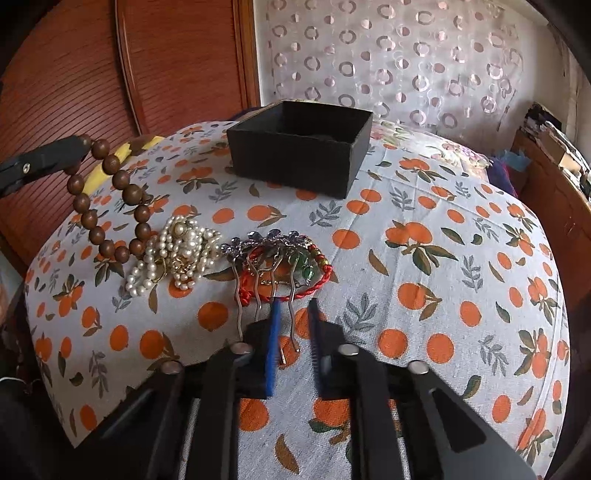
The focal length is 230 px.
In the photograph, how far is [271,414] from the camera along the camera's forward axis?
0.098 m

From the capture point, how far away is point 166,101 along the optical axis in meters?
0.716

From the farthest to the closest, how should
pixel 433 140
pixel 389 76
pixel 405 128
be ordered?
pixel 389 76, pixel 405 128, pixel 433 140

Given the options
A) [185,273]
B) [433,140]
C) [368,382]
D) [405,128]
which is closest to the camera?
[368,382]

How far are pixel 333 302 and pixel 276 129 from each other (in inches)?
9.64

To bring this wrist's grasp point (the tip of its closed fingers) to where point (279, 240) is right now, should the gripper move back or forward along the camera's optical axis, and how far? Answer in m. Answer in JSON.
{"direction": "forward", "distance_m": 0.035}

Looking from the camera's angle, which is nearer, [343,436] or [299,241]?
[343,436]

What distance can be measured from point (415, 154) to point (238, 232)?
0.266 meters

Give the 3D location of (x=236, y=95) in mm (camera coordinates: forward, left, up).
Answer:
(1079, 341, 902)

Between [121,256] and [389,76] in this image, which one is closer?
[121,256]

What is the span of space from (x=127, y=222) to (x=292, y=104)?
25.9cm

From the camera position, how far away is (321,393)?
2.69 inches

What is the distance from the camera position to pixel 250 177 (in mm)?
237

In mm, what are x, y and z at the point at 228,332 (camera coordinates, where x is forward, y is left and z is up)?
(130, 41, -52)

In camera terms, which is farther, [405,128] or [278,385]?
[405,128]

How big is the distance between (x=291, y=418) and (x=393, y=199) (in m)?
0.203

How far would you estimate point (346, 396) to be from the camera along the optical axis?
67 mm

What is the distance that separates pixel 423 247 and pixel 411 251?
14mm

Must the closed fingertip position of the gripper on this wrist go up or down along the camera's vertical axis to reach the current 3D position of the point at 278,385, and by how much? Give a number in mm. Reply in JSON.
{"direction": "down", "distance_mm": 38}

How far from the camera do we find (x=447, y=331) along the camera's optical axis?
0.120 metres

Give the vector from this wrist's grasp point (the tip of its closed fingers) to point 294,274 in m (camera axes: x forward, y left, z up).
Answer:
(0.025, 0.001, 0.019)

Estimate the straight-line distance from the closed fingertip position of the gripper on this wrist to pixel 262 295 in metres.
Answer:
0.028

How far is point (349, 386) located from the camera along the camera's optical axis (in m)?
0.066

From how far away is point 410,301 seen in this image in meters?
0.138

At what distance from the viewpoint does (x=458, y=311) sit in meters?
0.128

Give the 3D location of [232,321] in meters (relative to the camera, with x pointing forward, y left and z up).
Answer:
(0.135, 0.039, -0.045)

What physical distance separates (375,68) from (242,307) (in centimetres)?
210.5
